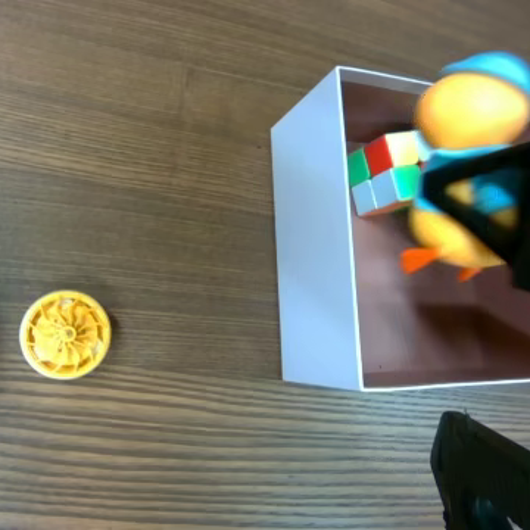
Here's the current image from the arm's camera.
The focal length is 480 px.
From the wrist camera's view, if the gripper slides right, is it moving toward or away from the yellow disc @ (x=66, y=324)? Format: JSON

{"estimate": "away from"}

Measured horizontally, which side edge of the photo is a shorter distance from the yellow disc: right or left? Format: JSON

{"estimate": "left"}

